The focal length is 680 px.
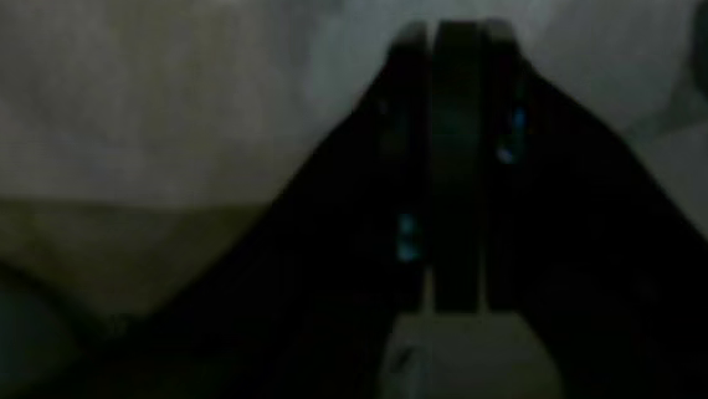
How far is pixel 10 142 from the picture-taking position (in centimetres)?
33.1

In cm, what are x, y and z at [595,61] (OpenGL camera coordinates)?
(11.2, 6.4, -30.1)

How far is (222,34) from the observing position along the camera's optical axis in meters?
0.29

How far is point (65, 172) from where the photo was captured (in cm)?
34.5

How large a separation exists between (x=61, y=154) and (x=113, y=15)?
0.262 ft

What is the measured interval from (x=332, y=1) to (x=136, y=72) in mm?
87

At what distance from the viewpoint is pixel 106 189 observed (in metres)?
0.35

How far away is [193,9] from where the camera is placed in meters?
0.28

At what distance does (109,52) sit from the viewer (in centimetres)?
29.8

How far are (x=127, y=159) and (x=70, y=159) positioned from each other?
0.075ft

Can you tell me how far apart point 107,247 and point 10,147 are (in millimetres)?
72

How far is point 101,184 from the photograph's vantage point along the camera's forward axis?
1.150 feet

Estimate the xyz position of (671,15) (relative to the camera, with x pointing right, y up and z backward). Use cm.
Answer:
(14.4, 8.3, -28.4)

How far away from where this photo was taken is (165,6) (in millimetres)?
283

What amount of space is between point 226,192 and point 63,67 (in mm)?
90

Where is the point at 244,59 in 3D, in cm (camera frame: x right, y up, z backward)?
(-4.5, 6.0, -30.1)

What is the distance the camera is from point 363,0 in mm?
280

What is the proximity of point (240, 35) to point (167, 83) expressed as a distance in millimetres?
40
